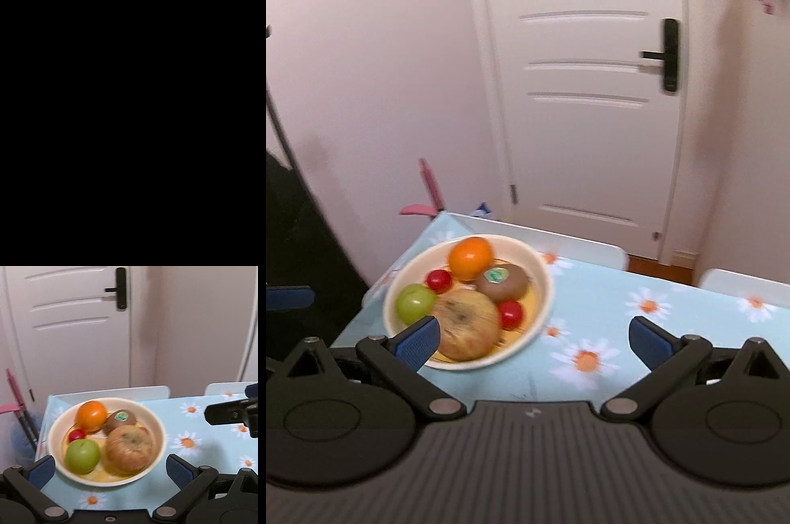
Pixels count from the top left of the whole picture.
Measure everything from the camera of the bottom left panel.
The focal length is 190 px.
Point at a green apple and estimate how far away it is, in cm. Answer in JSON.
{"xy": [82, 454], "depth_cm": 26.4}
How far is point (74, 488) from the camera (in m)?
0.28
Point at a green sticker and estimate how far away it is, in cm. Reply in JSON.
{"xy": [122, 419], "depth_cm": 33.1}
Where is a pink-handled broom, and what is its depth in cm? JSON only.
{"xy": [18, 401], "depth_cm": 50.1}
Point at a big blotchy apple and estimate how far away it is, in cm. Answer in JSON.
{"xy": [129, 452], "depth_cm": 24.9}
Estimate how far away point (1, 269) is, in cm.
75.4
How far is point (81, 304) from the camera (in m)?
1.02
